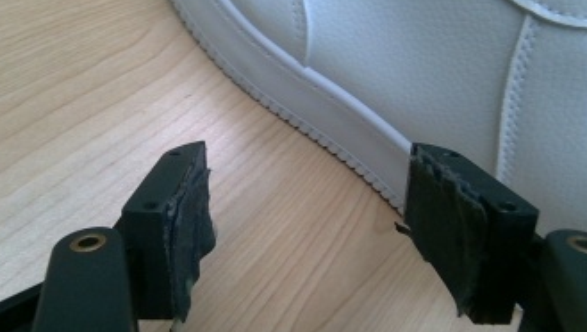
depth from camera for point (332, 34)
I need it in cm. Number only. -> 13.7
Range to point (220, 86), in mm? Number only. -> 165
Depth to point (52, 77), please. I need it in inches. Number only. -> 5.5
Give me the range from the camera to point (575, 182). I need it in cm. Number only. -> 11.7
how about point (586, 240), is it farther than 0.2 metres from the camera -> No
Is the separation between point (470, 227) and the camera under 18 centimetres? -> Yes
